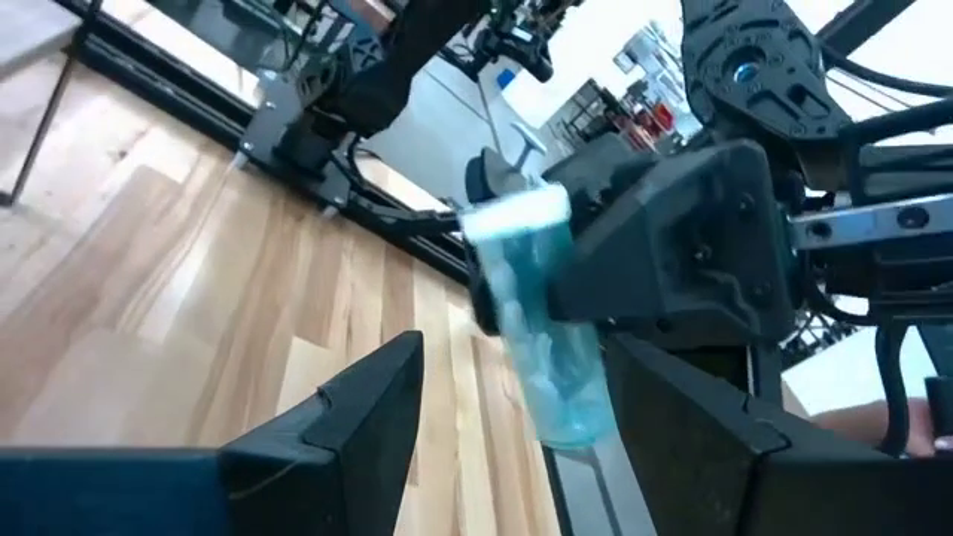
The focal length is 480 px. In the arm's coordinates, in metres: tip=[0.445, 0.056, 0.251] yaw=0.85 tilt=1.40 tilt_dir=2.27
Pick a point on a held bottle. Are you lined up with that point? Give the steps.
Held bottle: at (539, 335)
Going straight down, the gripper lands: below the picture
Offset right in the picture ≈ 0.005 m
Offset up in the picture ≈ 0.011 m
Picture right, in the arm's axes = (cos(yaw), sin(yaw)) = (cos(0.85), sin(0.85)) = (0.660, 0.751)
Picture up, in the arm's axes = (-sin(yaw), cos(yaw)) = (-0.751, 0.660)
Move = offset right × picture right + offset up × picture up = 0.005 × (0.660, 0.751) + 0.011 × (-0.751, 0.660) = (-0.005, 0.011) m
Goal = tip + move = (0.445, 0.056) + (-0.005, 0.011) = (0.440, 0.067) m
Length of the move = √((-0.005)² + 0.011²) = 0.012 m
Lined up (within 0.02 m)? 0.012 < 0.02, so yes
